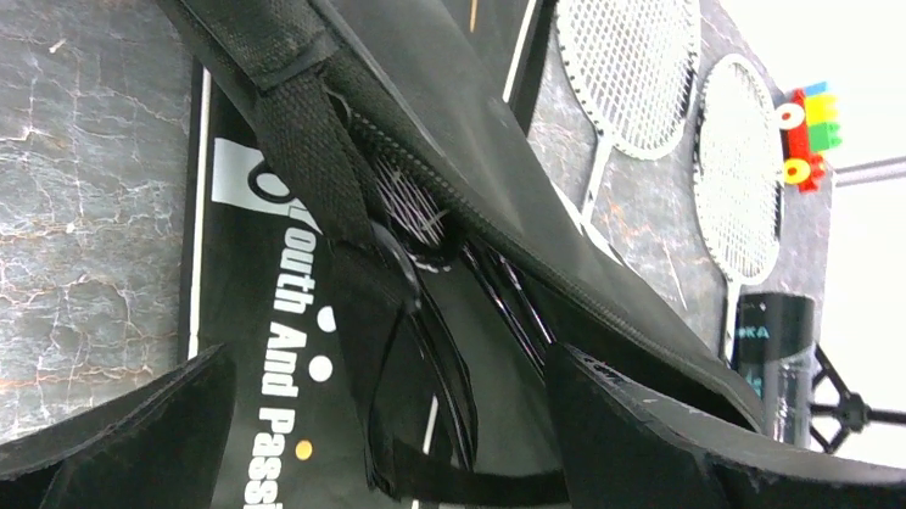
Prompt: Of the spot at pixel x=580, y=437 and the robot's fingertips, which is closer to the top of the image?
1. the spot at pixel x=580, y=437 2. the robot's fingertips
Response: 2

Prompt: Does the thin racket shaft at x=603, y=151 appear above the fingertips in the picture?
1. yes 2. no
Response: 1

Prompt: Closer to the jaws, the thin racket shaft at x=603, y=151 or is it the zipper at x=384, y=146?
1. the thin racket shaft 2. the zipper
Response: 2

